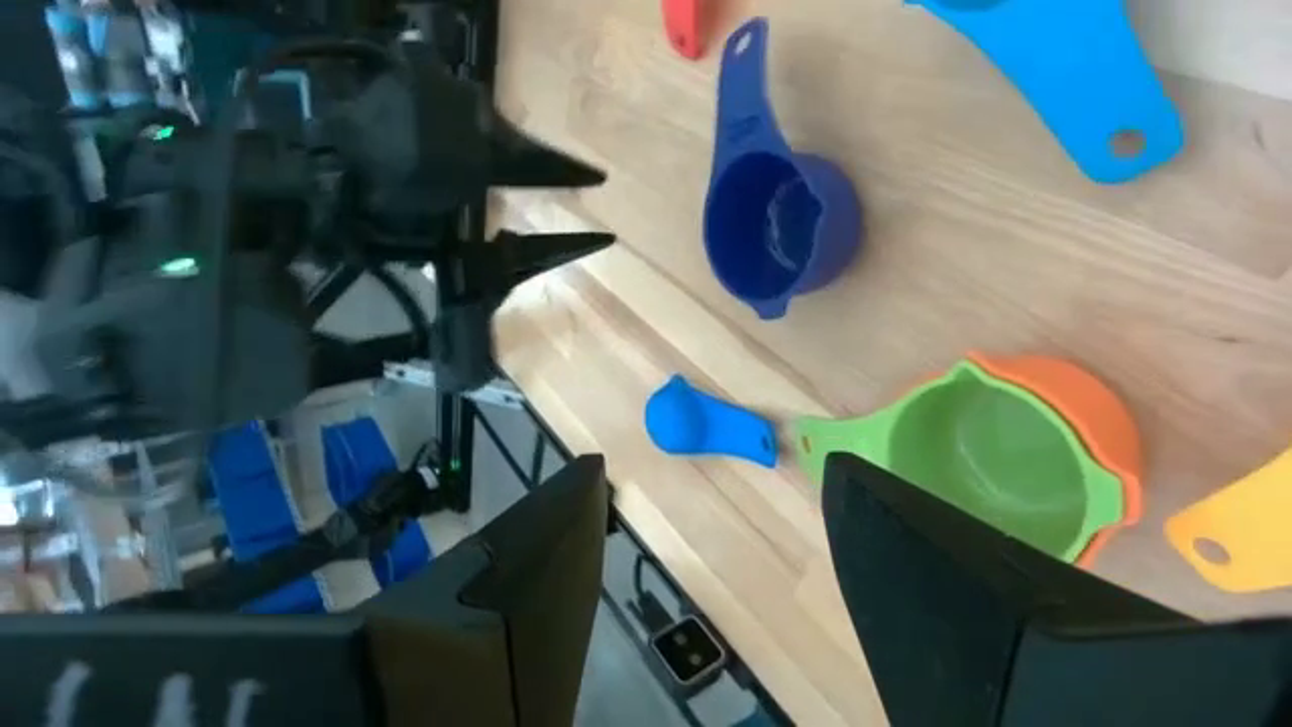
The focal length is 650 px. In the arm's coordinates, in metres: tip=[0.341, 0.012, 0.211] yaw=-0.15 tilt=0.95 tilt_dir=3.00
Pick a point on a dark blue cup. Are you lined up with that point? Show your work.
Dark blue cup: at (782, 209)
Where the gripper would land if it went straight down: (1179, 291)
Offset right in the picture ≈ -0.180 m
Offset up in the picture ≈ 0.010 m
Picture right, in the arm's axes = (cos(yaw), sin(yaw)) = (cos(-0.15), sin(-0.15)) = (0.989, -0.149)
Picture up, in the arm's axes = (-sin(yaw), cos(yaw)) = (0.149, 0.989)
Move = offset right * picture right + offset up * picture up = -0.180 * (0.989, -0.149) + 0.010 * (0.149, 0.989) = (-0.177, 0.037) m
Goal = tip + move = (0.341, 0.012) + (-0.177, 0.037) = (0.164, 0.049) m
Distance to move = sqrt((-0.177)^2 + 0.037^2) = 0.181 m
Lined up (within 0.02 m)? 0.181 >= 0.02, so no
